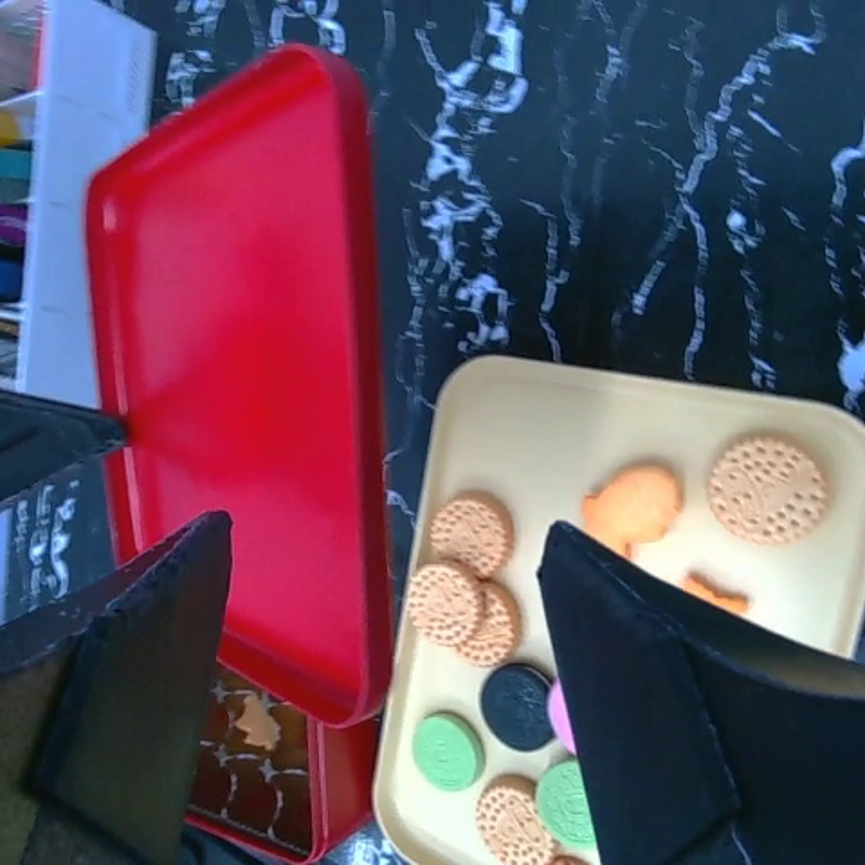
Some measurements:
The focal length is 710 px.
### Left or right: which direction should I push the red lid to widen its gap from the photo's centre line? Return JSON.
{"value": "left"}

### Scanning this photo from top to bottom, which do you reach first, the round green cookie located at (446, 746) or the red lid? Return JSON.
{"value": "the red lid"}

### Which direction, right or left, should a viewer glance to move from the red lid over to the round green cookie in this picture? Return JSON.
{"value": "right"}

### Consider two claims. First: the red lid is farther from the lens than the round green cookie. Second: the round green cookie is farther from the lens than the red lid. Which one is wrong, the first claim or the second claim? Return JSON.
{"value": "the first claim"}

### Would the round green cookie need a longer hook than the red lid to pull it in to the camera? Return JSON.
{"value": "yes"}

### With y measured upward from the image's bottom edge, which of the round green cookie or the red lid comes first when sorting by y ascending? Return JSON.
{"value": "the round green cookie"}

